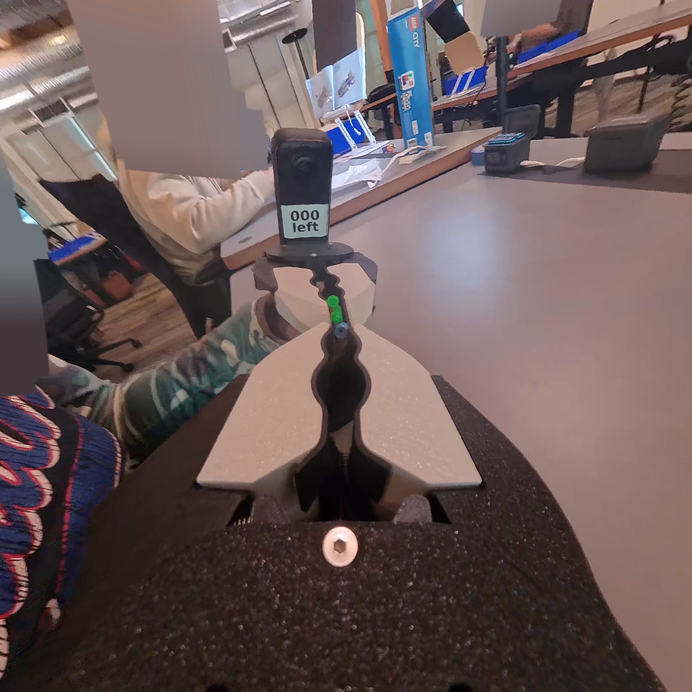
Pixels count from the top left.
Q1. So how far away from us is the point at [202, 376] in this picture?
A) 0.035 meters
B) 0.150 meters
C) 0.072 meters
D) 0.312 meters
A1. D

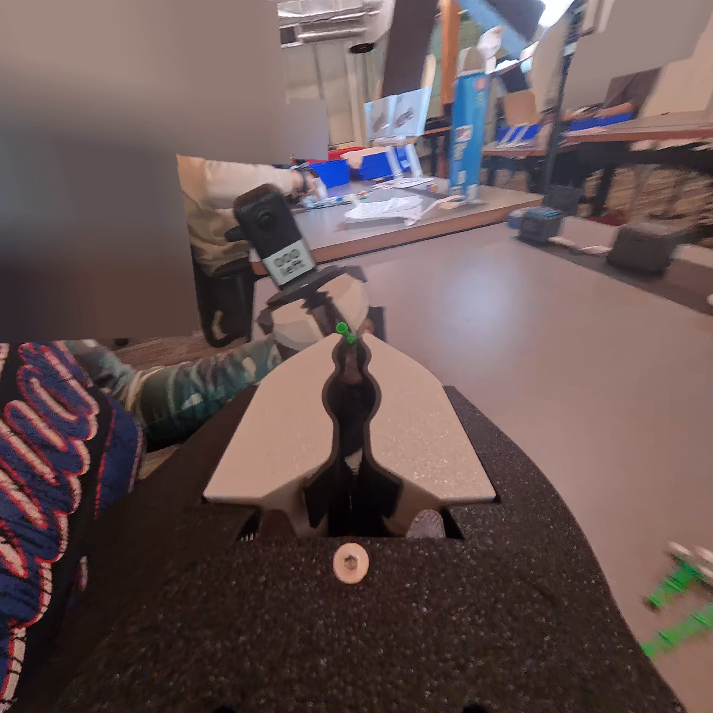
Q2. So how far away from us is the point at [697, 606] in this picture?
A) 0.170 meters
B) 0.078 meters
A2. A

